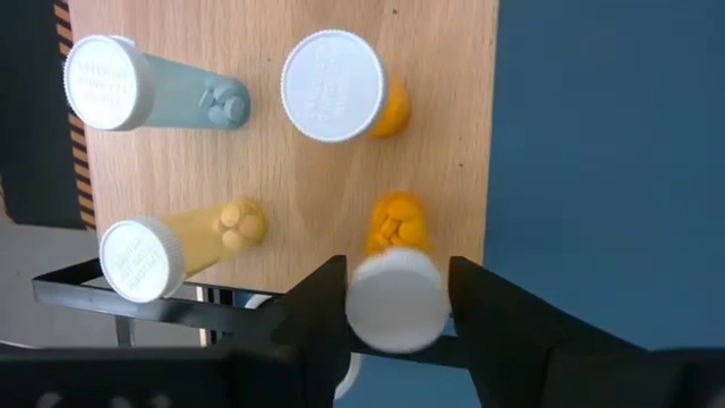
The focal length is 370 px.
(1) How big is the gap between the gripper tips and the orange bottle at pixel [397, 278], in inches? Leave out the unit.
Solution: 0.7
